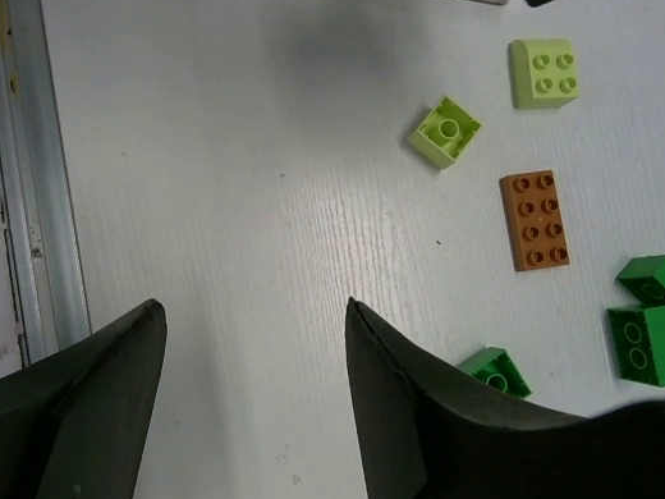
<question>Would you say the orange-brown lego located at [528, 192] is wider than 1 centimetre?
a: Yes b: No</question>
<answer>a: Yes</answer>
<question>The green lego located at [544, 64] stays where it is. Does the orange-brown lego located at [528, 192] need to move up or down in the image to get there?
a: down b: up</question>
<answer>b: up</answer>
<question>To get to the green square brick located at [646, 335] in this view, which way must the orange-brown lego located at [528, 192] slide, left or right?
a: left b: right</question>
<answer>b: right</answer>
<question>What camera-frame translation would place the green lego located at [544, 64] exactly where the green square brick located at [646, 335] is (left/right, up/down, forward/back)?
a: left: 5 centimetres / up: 17 centimetres / back: 2 centimetres b: right: 5 centimetres / down: 17 centimetres / back: 2 centimetres c: left: 5 centimetres / down: 17 centimetres / back: 2 centimetres d: right: 5 centimetres / up: 17 centimetres / back: 2 centimetres</question>
<answer>b: right: 5 centimetres / down: 17 centimetres / back: 2 centimetres</answer>
